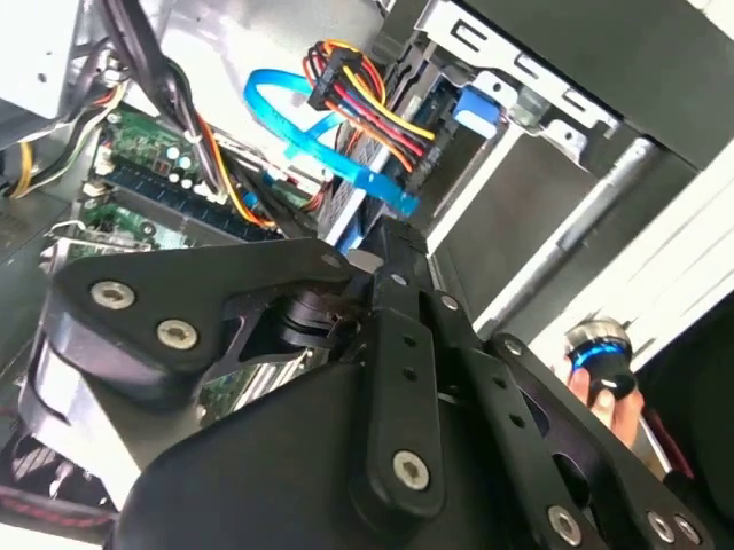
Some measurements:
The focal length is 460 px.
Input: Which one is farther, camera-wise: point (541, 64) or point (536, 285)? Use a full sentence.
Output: Of point (541, 64) and point (536, 285), the camera is farther from point (536, 285).
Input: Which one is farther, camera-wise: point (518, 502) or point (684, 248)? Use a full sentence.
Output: Of point (518, 502) and point (684, 248), the camera is farther from point (684, 248).
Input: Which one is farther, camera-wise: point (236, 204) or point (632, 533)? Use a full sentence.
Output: Of point (236, 204) and point (632, 533), the camera is farther from point (236, 204).
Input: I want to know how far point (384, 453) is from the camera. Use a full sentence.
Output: The distance from the camera to point (384, 453) comes out to 0.063 m.
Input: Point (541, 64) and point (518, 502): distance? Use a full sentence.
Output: The real-world distance between point (541, 64) and point (518, 502) is approximately 0.140 m.
